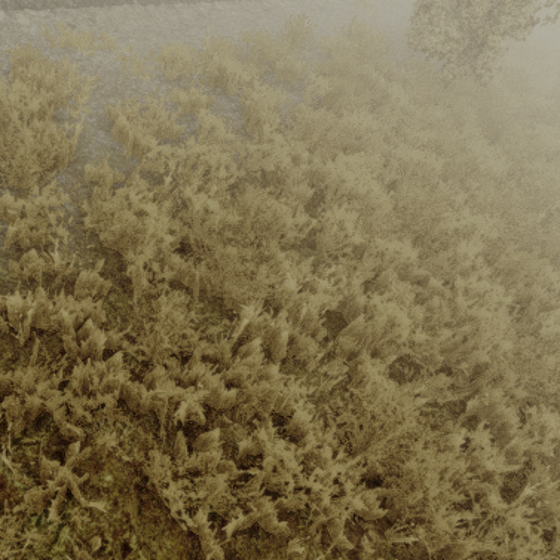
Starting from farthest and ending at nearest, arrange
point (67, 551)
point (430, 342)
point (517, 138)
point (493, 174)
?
point (517, 138), point (493, 174), point (430, 342), point (67, 551)

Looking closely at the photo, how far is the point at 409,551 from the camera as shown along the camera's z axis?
3643 millimetres

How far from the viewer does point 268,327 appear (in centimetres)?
418

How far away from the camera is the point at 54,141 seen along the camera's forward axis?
4324mm

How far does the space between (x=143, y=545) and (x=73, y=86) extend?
16.0 feet

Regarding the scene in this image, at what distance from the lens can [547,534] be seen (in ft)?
13.9

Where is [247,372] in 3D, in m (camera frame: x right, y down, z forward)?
(-0.27, 0.71, 3.71)

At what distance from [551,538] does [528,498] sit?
379mm

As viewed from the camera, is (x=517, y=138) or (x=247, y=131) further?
(x=517, y=138)

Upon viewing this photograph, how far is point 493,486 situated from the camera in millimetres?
4063

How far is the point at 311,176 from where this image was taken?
20.5 feet

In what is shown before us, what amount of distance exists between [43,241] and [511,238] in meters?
6.17

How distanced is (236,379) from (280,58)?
573 centimetres

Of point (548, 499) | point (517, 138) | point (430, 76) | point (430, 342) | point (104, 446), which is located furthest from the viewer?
point (430, 76)

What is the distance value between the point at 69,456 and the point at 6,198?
7.08ft

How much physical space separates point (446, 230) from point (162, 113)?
3648 millimetres

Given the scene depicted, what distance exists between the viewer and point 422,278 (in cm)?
565

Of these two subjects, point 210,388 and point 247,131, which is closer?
point 210,388

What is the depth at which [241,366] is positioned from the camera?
368 centimetres

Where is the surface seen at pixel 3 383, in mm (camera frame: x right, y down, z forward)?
(-1829, 684, 2990)

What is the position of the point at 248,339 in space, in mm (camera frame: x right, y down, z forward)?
(-295, 521, 4227)

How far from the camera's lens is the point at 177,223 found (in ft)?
14.8

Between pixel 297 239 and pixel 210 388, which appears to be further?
pixel 297 239
